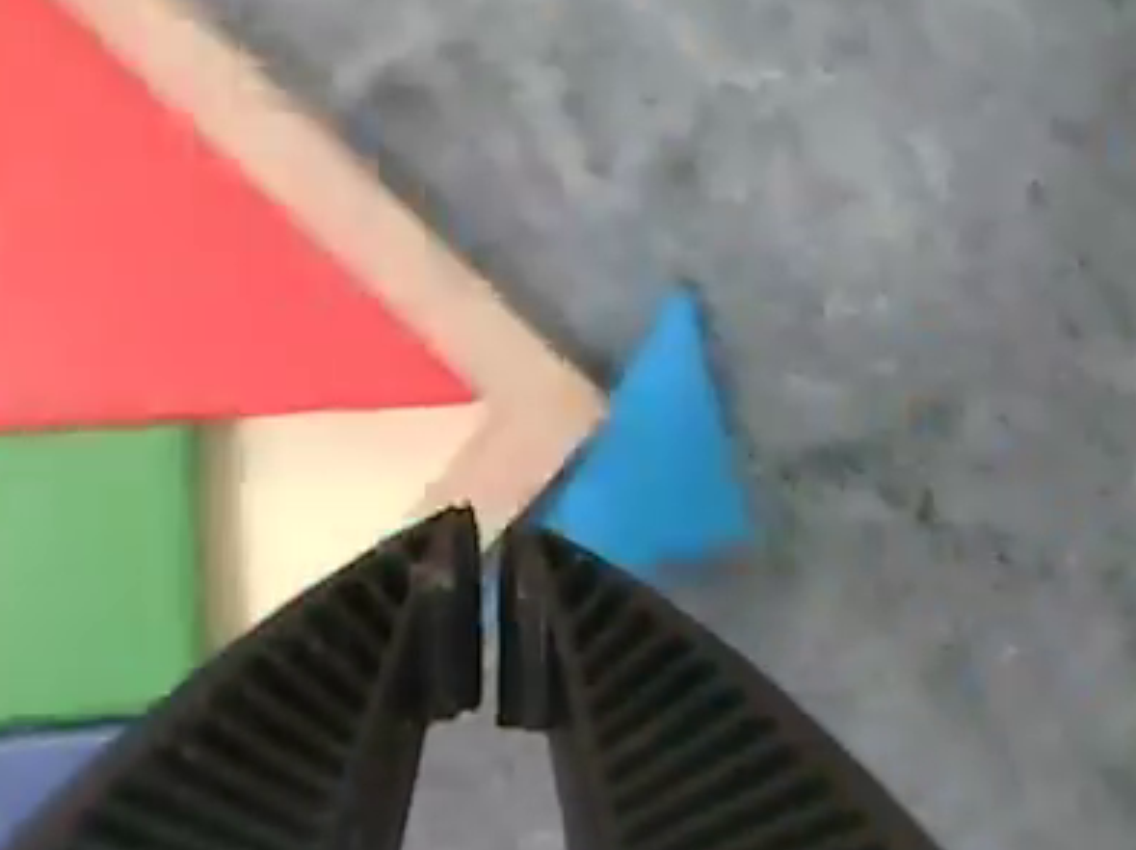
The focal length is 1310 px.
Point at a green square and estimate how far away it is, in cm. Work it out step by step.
Position in the image: (39, 571)
Endpoints: (38, 434), (53, 722)
Size in pixels = √((53 − 38)² + (722 − 434)²) = 288 px
Real size ≈ 3.5 cm
Depth = focal length × real size ÷ size in pixels = 1310 × 3.5 ÷ 288 = 15.9 cm
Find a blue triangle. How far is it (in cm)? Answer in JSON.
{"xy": [648, 469], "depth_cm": 17.2}
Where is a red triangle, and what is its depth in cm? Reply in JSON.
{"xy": [105, 229], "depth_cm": 15.8}
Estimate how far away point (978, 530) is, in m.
0.188
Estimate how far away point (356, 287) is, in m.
0.163
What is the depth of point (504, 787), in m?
0.181
